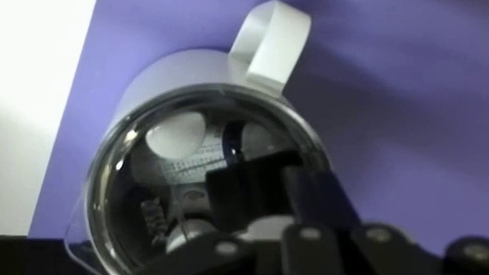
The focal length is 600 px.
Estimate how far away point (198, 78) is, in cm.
20.4
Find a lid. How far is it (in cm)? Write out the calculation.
Location: (208, 127)
Edge pixels: (82, 213), (297, 115)
Size in the image = sqrt((297 - 82)^2 + (213 - 115)^2) = 236 px
Real size ≈ 7.9 cm
Depth = focal length * real size / size in the image = 600 * 7.9 / 236 = 20.1 cm
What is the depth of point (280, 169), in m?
0.206
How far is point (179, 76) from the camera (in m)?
0.216
